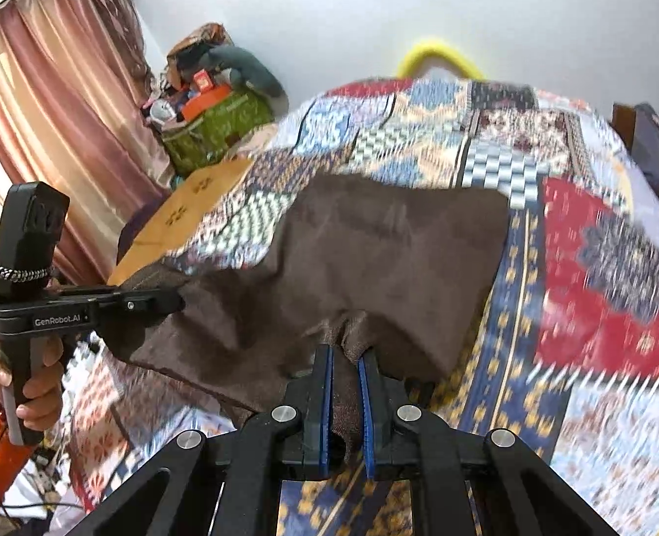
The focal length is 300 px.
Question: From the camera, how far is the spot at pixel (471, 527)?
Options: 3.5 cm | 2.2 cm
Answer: 3.5 cm

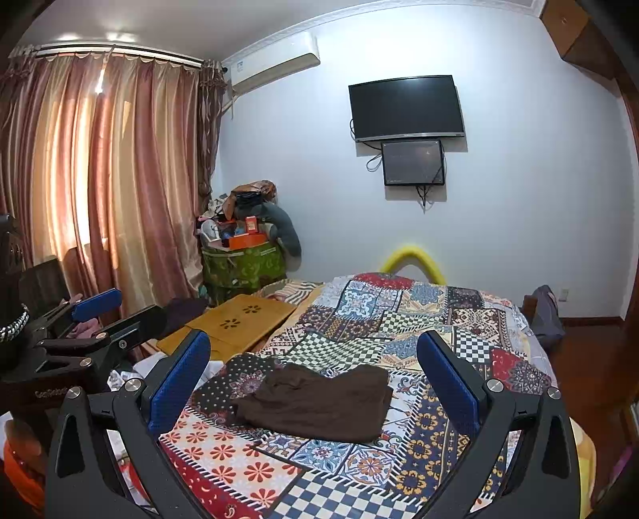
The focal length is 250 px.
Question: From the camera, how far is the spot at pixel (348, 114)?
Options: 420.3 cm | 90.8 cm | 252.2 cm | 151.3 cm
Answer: 151.3 cm

